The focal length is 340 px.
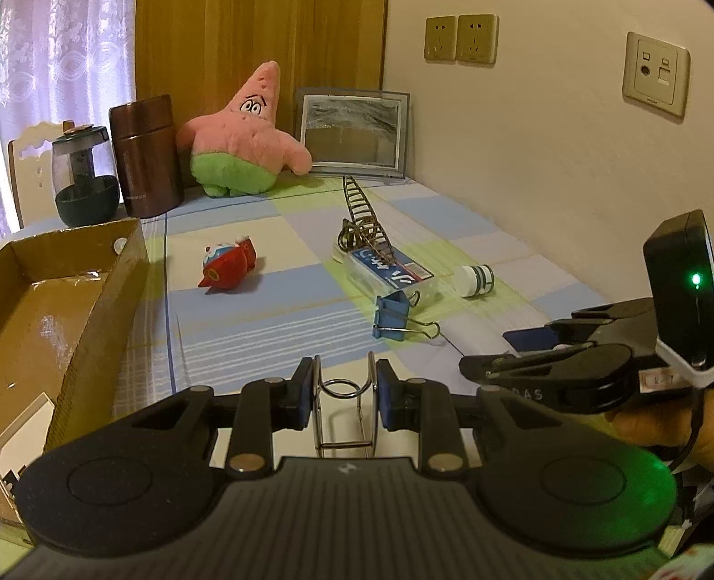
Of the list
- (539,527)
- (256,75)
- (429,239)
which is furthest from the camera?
(256,75)

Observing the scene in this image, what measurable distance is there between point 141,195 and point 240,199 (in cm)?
16.7

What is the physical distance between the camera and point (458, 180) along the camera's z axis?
54.5cm

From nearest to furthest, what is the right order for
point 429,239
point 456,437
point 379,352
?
point 456,437 < point 379,352 < point 429,239

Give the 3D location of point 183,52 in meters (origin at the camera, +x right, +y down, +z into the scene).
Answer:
(-0.301, -0.415, 0.424)

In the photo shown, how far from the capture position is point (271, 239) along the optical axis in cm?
41.8

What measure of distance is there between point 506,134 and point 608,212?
0.192 meters

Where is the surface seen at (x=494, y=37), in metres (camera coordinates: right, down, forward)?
(0.210, -0.374, 0.369)

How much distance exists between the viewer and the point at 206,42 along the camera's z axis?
43.5cm

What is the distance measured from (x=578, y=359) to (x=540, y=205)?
33.3 centimetres

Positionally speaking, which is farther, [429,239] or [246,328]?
[429,239]

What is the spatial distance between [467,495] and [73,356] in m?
0.218

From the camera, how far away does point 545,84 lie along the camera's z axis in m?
0.338

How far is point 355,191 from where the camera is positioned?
346 millimetres

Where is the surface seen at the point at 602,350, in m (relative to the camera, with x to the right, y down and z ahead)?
(0.136, 0.034, 0.149)

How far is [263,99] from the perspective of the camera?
1.632 feet

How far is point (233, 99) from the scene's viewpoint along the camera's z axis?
0.492 m

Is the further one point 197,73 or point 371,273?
point 197,73

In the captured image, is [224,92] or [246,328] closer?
[246,328]

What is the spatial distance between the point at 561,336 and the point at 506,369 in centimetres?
8.0

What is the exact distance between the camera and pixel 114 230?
312 millimetres

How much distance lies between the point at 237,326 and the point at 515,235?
0.406 m

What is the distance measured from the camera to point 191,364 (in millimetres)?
243
